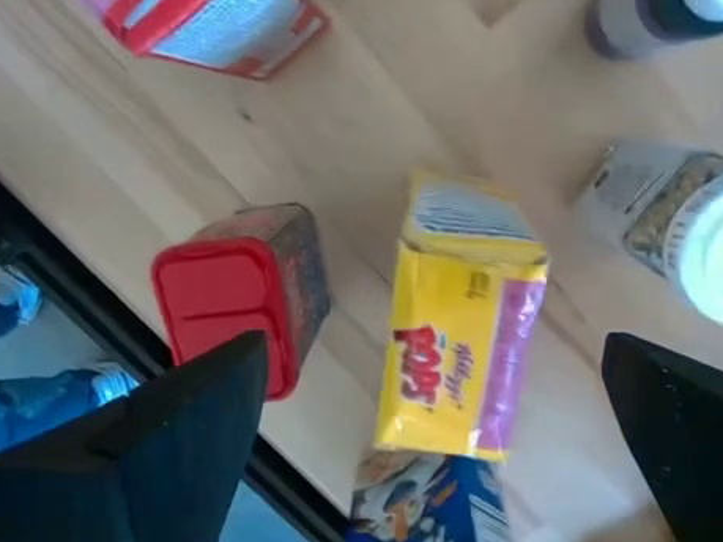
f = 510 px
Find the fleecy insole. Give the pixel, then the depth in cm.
This photo doesn't show any fleecy insole.
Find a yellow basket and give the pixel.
I can't tell, because I don't see any yellow basket.
Where in the image can you see a yellow box?
x=460, y=328
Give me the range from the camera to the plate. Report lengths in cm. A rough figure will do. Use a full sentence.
No plate in view, so I can't say.
